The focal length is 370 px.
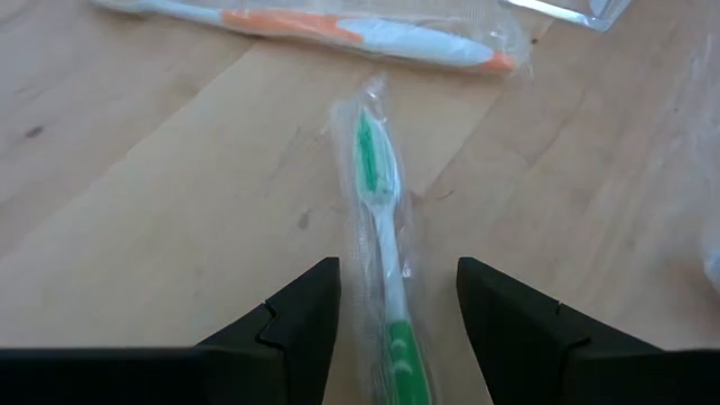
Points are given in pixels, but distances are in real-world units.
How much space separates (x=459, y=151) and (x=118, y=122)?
0.366ft

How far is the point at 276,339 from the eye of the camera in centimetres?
6.1

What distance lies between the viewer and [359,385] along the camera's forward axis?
9.1cm

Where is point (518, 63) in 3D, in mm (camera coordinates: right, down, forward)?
(55, -51, 128)

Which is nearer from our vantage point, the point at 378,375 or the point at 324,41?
the point at 378,375

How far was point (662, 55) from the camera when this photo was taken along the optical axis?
134 mm

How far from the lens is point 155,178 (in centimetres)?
11.2

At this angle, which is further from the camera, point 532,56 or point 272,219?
point 532,56

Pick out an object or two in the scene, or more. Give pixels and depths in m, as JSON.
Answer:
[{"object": "wooden table", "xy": [136, 226], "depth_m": 0.106}, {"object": "orange-and-white wrapped toothbrush", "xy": [360, 33], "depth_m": 0.129}, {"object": "green toothbrush", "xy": [377, 186], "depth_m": 0.108}]

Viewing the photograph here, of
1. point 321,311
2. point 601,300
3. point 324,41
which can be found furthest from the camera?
point 324,41

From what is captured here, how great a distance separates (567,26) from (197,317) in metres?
0.163

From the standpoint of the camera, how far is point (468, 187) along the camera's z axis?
0.111 meters

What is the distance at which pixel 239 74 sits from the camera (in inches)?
4.86

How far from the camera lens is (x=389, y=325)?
94 mm

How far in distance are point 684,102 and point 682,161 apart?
2.5cm

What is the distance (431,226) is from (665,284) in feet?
0.226

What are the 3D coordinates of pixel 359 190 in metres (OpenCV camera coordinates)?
(-0.001, -0.005, 0.110)

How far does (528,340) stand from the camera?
0.223 ft
